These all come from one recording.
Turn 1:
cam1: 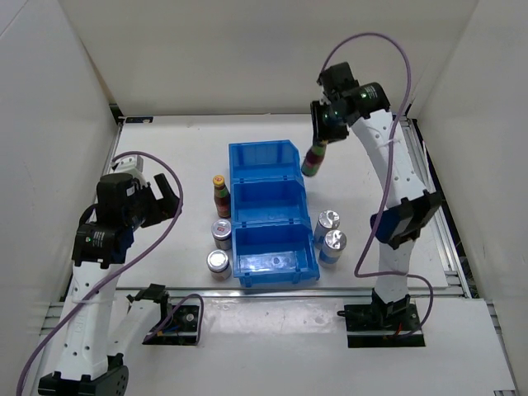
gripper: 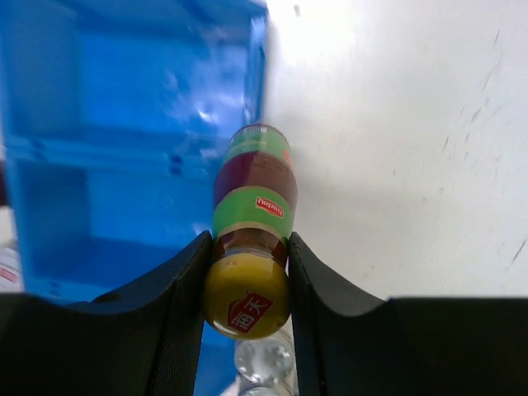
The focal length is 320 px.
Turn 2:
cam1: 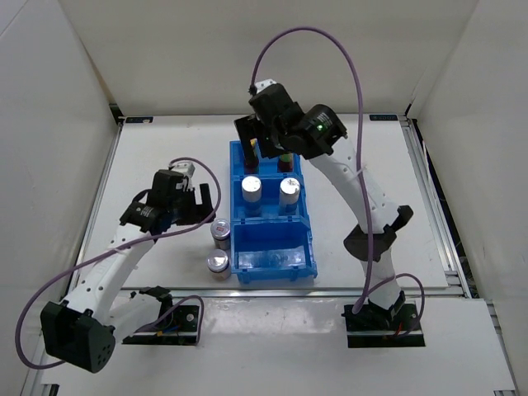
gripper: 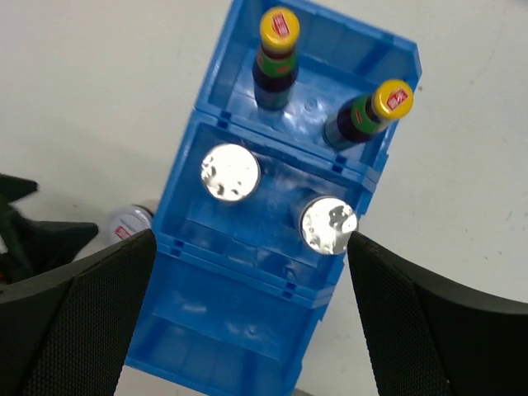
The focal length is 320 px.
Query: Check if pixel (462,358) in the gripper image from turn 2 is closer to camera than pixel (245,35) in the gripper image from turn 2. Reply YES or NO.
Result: YES
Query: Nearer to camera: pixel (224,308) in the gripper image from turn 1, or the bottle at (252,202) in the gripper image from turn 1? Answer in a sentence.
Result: Out of pixel (224,308) in the gripper image from turn 1 and the bottle at (252,202) in the gripper image from turn 1, closest to the camera is pixel (224,308) in the gripper image from turn 1.
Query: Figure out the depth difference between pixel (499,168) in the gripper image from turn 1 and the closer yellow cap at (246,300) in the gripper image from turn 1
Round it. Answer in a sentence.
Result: The extra depth of pixel (499,168) in the gripper image from turn 1 over the yellow cap at (246,300) in the gripper image from turn 1 is 27 cm.
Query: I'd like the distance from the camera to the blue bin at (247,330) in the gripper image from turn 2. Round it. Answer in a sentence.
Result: From where the picture was taken, the blue bin at (247,330) in the gripper image from turn 2 is about 48 cm away.
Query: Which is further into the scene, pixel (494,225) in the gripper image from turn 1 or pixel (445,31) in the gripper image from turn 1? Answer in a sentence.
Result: In terms of distance to the camera, between pixel (494,225) in the gripper image from turn 1 and pixel (445,31) in the gripper image from turn 1 the larger belongs to pixel (494,225) in the gripper image from turn 1.
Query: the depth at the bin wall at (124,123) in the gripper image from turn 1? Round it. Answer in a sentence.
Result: From the lens, the bin wall at (124,123) in the gripper image from turn 1 is about 40 cm away.
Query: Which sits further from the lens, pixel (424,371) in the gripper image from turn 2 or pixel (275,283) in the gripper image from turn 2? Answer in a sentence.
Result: Of pixel (275,283) in the gripper image from turn 2 and pixel (424,371) in the gripper image from turn 2, the one farther from the camera is pixel (275,283) in the gripper image from turn 2.
